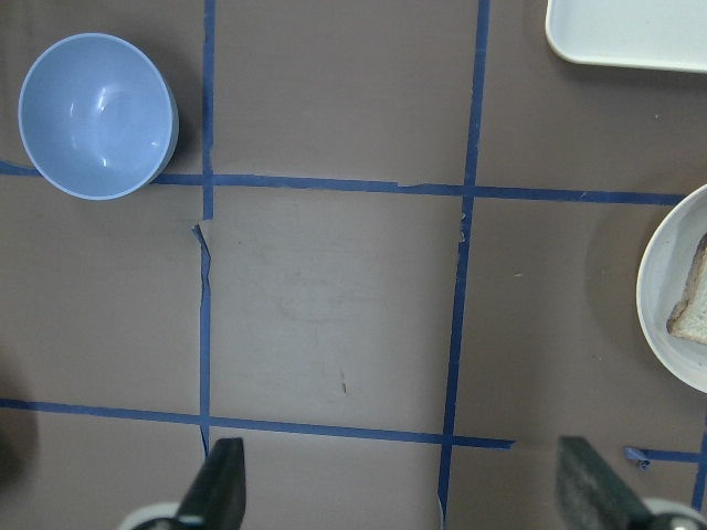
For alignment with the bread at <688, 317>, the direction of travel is right.
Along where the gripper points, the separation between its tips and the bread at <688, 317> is 28.5cm.
